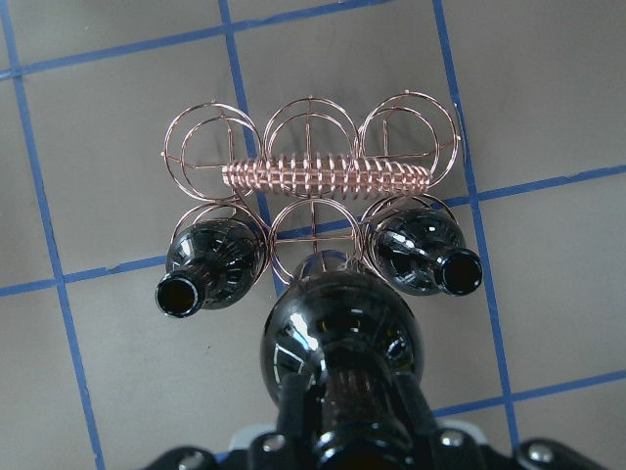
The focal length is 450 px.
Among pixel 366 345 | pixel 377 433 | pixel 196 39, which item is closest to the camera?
pixel 377 433

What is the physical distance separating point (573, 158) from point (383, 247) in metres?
0.294

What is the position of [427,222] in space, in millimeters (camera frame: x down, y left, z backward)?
(-7, -84, -349)

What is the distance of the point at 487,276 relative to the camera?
522 mm

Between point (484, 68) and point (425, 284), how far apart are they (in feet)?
0.978

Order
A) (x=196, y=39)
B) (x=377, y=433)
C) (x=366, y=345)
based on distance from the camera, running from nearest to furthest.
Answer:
(x=377, y=433) < (x=366, y=345) < (x=196, y=39)

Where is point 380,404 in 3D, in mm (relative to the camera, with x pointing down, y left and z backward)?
(49, -17, -129)

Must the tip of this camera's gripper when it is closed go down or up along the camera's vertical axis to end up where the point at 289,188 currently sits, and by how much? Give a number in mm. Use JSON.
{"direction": "up", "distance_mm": 79}

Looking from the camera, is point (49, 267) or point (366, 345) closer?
point (366, 345)

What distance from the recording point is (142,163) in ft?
1.668

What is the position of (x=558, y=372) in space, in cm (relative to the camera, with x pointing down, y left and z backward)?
(16.5, -28.1, -53.0)

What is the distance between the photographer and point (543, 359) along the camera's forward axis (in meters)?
0.528

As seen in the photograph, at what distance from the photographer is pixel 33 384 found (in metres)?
0.519

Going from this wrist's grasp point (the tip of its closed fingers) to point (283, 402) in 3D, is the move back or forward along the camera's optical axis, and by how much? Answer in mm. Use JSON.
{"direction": "back", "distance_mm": 22}

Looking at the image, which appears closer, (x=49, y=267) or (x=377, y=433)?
(x=377, y=433)

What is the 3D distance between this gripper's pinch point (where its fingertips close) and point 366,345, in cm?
2.2

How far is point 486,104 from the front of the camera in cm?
51.1

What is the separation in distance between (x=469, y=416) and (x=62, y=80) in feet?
1.980

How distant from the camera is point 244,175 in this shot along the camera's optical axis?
198 mm

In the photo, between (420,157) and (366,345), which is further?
(420,157)

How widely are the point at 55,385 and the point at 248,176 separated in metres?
0.469

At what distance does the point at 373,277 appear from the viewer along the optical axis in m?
0.210

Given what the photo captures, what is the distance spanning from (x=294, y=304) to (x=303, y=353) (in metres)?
0.025

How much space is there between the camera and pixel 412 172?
200mm

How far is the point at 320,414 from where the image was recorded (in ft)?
0.424

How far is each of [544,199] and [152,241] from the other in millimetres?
451

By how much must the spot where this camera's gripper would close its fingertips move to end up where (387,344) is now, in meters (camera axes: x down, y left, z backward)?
(-0.015, -0.017, -0.020)
